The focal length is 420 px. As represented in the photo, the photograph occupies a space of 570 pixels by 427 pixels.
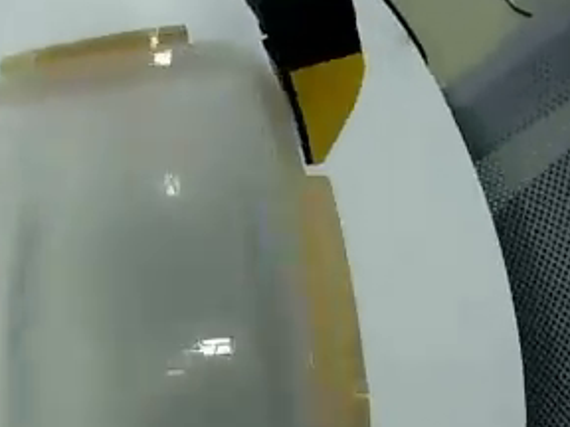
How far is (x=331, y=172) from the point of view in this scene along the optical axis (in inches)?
7.58

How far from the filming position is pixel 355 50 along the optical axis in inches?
4.07

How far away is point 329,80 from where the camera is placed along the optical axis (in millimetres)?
109

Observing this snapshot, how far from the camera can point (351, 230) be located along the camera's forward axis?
7.15 inches

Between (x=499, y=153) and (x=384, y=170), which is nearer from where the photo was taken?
(x=384, y=170)

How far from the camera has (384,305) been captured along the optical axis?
0.558 feet

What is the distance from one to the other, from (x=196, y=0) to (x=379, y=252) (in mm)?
182

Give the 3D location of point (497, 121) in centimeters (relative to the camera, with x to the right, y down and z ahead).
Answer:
(12.9, -5.9, 22.3)

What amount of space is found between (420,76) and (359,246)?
0.409 ft

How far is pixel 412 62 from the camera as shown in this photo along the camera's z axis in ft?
0.790

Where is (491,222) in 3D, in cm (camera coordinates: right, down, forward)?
(11.0, -0.1, 20.1)

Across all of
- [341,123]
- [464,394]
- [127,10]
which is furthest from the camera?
[127,10]

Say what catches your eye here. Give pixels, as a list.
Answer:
- clear plastic container (133, 356)

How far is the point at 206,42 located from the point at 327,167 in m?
0.098

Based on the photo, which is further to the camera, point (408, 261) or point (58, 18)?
point (58, 18)

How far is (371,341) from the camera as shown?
0.533 ft

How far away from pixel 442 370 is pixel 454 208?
0.078 metres

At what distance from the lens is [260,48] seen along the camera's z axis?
0.222 metres
